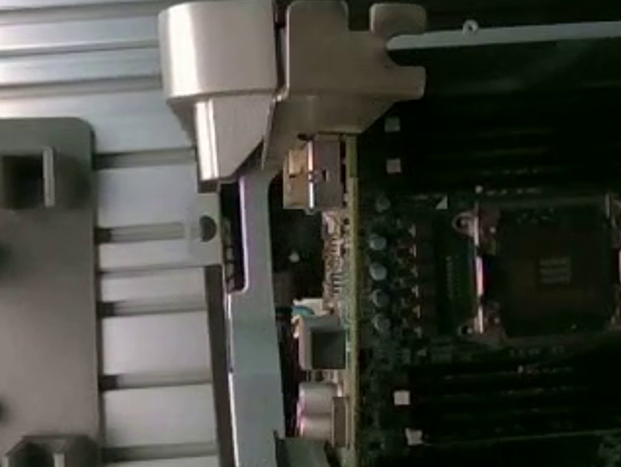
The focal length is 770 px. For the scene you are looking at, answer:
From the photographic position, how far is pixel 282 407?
247mm

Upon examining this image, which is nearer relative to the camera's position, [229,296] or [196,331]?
[229,296]

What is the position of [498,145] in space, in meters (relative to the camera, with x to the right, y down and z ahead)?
(0.097, -0.045, 0.404)

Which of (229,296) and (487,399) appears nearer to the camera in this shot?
(229,296)

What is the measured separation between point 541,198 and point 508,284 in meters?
0.048

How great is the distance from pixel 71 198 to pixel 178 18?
0.182 meters

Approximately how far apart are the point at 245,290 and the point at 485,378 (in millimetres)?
186

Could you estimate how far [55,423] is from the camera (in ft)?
1.322

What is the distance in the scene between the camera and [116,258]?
0.412 meters

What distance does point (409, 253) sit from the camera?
15.77 inches

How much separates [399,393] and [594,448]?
113 millimetres

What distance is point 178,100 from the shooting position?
0.255 metres

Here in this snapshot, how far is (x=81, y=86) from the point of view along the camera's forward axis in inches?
16.32

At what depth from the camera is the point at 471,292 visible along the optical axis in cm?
40.2

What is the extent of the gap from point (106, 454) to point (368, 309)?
16.3cm

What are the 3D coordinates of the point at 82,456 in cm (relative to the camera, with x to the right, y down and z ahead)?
(-12.1, 11.8, 39.6)

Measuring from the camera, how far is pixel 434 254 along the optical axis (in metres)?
0.402

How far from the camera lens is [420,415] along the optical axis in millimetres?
392

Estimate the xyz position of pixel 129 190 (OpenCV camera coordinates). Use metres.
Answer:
(-0.098, -0.023, 0.413)

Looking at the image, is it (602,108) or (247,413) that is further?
(602,108)

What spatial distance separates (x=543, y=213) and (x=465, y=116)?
0.065 m
